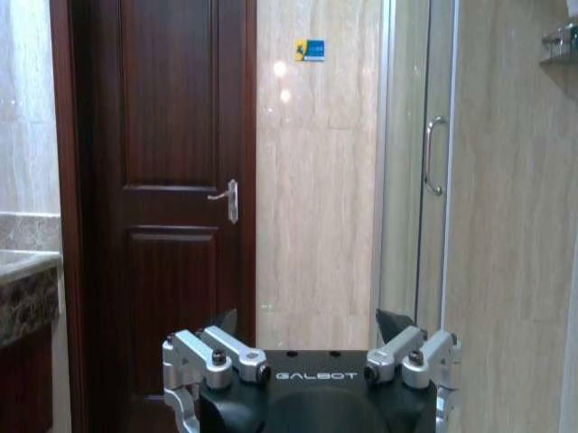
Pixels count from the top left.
Question: Which is closer: the surface at (401, 115), the surface at (182, 317)?
Answer: The surface at (401, 115) sits closer.

Question: Can you estimate how far the surface at (401, 115) is from the surface at (182, 317)? Roughly is fine.
Answer: 1.2 meters

Question: camera to the surface at (242, 198) distance pls
Roughly is fine.
Answer: I'd estimate 1.3 meters.

Question: Is it the case that the surface at (42, 343) is closer to the camera than the surface at (211, 350)? Yes or no?
Answer: no

